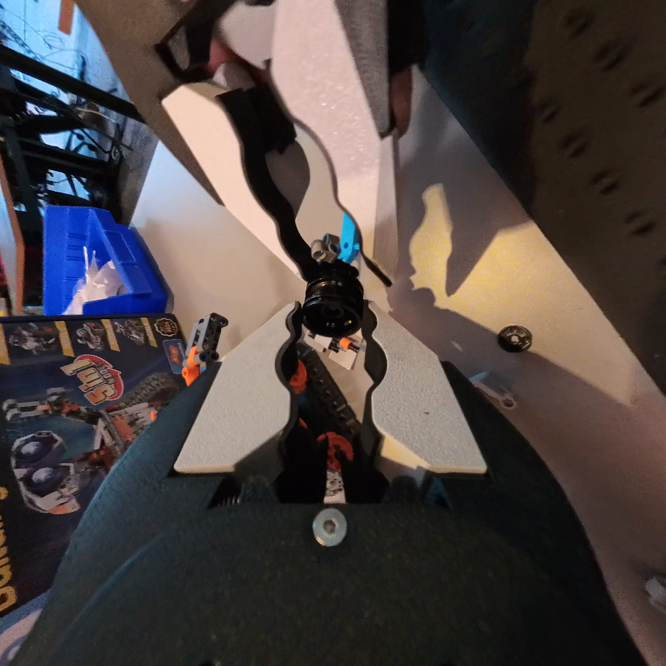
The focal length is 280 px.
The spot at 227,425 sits 0.07 meters from the camera.
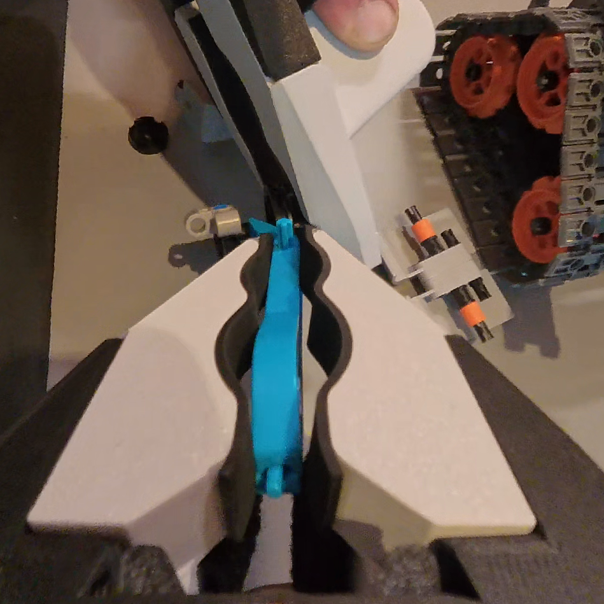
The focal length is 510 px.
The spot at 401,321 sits 0.10 meters from the camera.
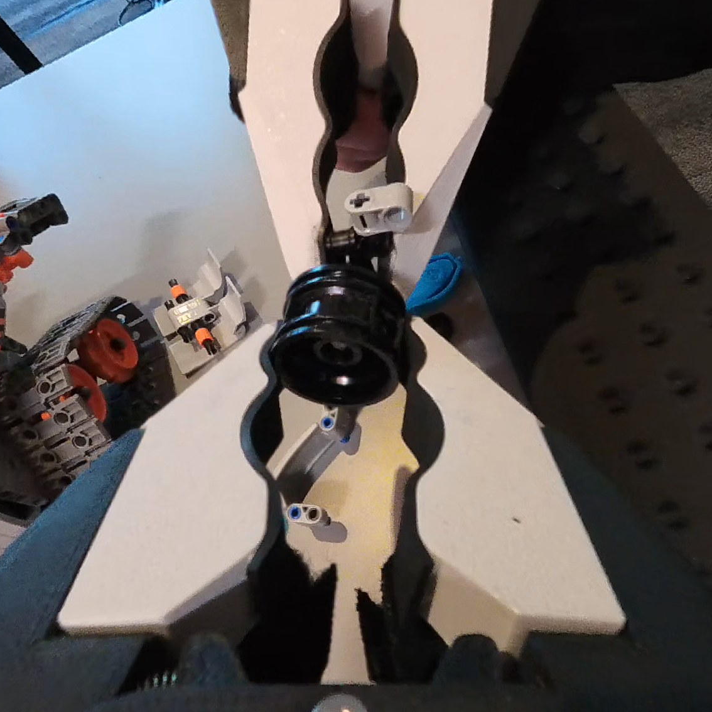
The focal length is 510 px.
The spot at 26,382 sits 0.20 meters from the camera.
